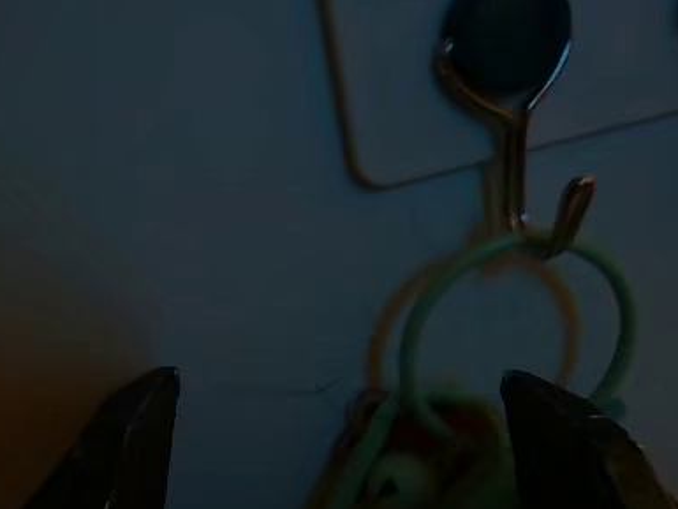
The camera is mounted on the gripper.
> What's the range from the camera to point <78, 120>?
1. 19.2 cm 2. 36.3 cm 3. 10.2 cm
3. 10.2 cm
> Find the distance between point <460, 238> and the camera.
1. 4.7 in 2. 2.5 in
1. 4.7 in
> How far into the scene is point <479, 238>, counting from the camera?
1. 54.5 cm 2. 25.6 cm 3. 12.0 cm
3. 12.0 cm
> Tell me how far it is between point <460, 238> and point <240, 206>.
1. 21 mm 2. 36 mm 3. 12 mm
2. 36 mm
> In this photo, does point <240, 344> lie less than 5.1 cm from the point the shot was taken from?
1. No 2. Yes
1. No
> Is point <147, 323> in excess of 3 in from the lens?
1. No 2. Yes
2. Yes
